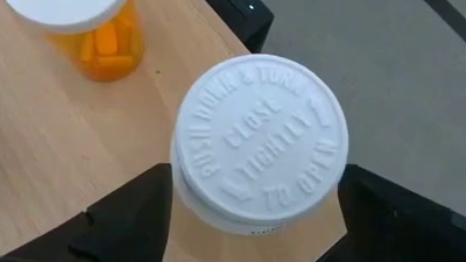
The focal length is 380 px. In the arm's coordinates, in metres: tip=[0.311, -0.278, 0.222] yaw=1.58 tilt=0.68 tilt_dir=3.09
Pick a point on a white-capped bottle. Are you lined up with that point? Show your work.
White-capped bottle: pixel (259, 139)
Going straight down, the gripper lands at: (262, 178)
Gap right in the image ≈ -0.003 m
Gap up in the image ≈ 0.006 m
Image right, in the arm's axes = (cos(yaw), sin(yaw)) = (cos(1.58), sin(1.58)) = (-0.009, 1.000)
Image up, in the arm's axes = (-sin(yaw), cos(yaw)) = (-1.000, -0.009)
Move = gap right × image right + gap up × image up = -0.003 × (-0.009, 1.000) + 0.006 × (-1.000, -0.009) = (-0.006, -0.003) m
Target = tip + move = (0.311, -0.278) + (-0.006, -0.003) = (0.305, -0.281) m
Length of the move = √((-0.006)² + (-0.003)²) = 0.007 m
Lined up (within 0.02 m)? 0.007 < 0.02, so yes
